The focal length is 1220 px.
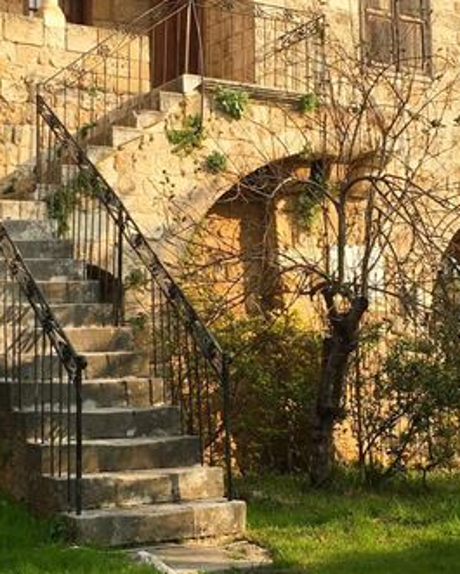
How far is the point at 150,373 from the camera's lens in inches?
331

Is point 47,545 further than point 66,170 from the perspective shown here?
No

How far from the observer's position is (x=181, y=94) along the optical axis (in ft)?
33.5

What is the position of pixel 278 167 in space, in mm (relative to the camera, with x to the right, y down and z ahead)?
(442, -1088, 11070)

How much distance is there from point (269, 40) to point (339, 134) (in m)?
2.75

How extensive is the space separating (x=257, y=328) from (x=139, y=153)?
172 centimetres

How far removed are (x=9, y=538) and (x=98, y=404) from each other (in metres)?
1.53

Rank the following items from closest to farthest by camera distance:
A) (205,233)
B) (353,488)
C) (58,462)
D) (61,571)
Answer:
(61,571) → (58,462) → (353,488) → (205,233)

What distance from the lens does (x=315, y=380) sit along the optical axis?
9.55 meters

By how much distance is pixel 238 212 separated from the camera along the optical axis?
1157cm

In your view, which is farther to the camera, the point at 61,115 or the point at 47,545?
the point at 61,115

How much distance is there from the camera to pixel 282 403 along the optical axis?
9383 millimetres

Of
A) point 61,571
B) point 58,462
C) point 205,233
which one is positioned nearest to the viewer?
point 61,571

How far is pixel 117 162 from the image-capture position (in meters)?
9.77

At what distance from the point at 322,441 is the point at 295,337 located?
47.2 inches

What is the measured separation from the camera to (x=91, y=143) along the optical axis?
10347 mm

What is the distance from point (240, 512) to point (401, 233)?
546 centimetres

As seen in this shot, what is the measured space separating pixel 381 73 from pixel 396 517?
350 cm

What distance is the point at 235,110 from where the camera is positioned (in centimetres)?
1042

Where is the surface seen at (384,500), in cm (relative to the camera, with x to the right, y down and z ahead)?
(102, 141, 827)

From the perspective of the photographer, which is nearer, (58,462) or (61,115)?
(58,462)

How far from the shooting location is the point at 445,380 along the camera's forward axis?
921 cm

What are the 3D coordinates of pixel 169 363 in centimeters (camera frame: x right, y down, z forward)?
(-42, 52, 838)
